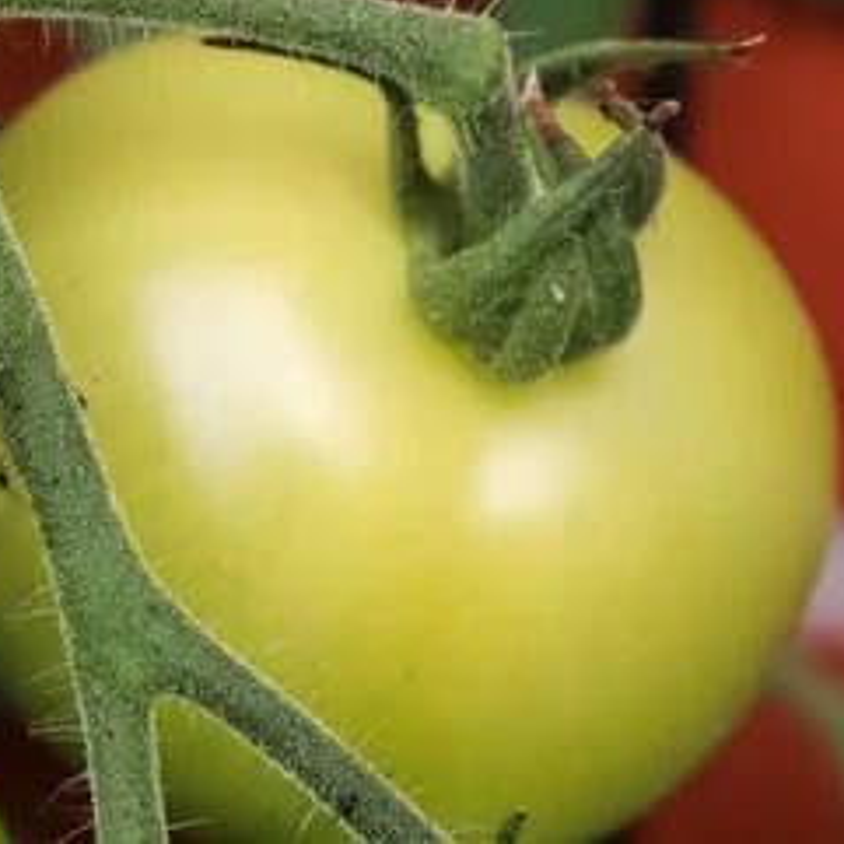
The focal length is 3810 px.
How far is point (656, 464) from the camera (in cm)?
29.1
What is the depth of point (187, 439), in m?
0.289
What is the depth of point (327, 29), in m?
0.269
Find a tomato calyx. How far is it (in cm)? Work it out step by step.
Position in the image: (541, 243)
Edges: (453, 337), (667, 103)
Apparent size = sqrt((667 - 453)^2 + (337 - 103)^2) = 317 px
Actual size ≈ 2.3 cm
Depth = focal length * actual size / apparent size = 3810 * 2.3 / 317 = 27.6 cm
